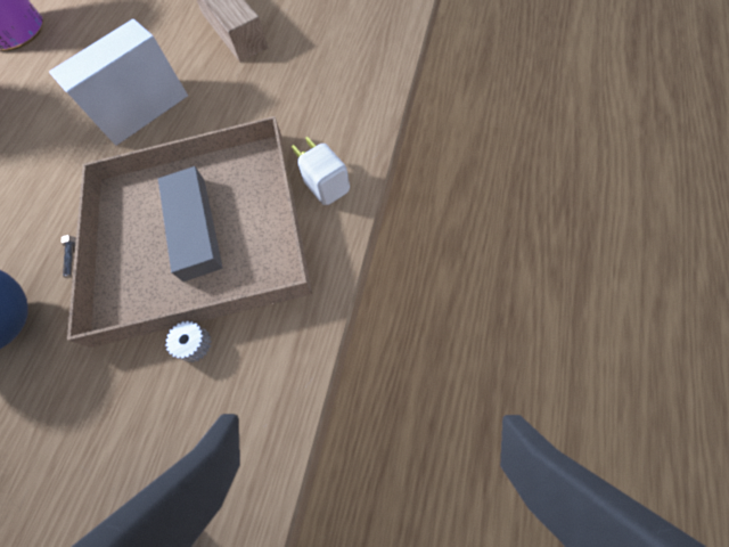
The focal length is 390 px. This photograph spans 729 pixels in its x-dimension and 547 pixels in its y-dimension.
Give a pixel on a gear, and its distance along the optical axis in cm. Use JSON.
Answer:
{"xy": [195, 344], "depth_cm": 24.7}

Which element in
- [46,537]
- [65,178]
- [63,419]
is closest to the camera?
[46,537]

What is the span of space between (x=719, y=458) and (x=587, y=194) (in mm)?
697

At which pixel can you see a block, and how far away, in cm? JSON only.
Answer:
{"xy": [188, 225], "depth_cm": 27.8}

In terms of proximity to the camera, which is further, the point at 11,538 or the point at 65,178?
the point at 65,178

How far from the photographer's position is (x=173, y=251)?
0.270 meters

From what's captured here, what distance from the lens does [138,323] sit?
248 millimetres

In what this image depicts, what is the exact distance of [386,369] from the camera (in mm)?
999

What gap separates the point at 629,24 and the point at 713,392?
1.254 metres

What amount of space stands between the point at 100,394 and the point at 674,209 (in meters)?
1.381

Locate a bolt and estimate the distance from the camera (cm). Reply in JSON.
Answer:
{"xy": [68, 255], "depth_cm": 29.0}

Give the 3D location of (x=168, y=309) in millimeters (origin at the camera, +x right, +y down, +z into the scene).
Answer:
(-143, 26, 272)

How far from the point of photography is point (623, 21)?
1.443 m

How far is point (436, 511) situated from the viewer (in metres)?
0.872

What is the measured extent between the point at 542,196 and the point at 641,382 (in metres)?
0.543

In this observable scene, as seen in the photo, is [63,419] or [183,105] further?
[183,105]

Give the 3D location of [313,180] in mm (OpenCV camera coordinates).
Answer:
(-38, -67, 277)

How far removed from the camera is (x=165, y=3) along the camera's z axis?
1.384 ft

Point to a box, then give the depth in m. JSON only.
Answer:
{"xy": [121, 81], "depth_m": 0.310}

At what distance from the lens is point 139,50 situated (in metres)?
0.305

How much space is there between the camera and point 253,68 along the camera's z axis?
370mm

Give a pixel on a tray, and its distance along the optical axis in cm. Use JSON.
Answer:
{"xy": [137, 244], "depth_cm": 29.5}

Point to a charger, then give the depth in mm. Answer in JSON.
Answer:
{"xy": [324, 172], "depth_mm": 275}
